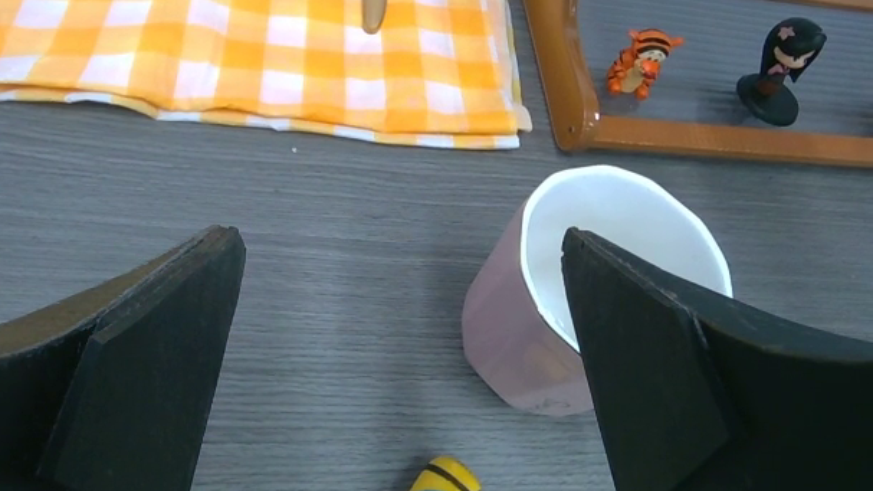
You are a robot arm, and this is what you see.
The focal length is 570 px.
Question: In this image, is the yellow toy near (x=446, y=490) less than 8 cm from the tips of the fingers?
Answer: No.

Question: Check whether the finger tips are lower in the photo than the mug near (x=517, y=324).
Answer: No.

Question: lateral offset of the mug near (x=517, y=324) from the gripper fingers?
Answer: Right by 4.0 cm.

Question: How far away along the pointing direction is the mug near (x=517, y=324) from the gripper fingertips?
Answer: Approximately 0.6 cm.

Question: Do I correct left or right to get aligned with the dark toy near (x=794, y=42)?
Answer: Right.

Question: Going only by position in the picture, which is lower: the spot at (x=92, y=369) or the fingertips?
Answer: The spot at (x=92, y=369).

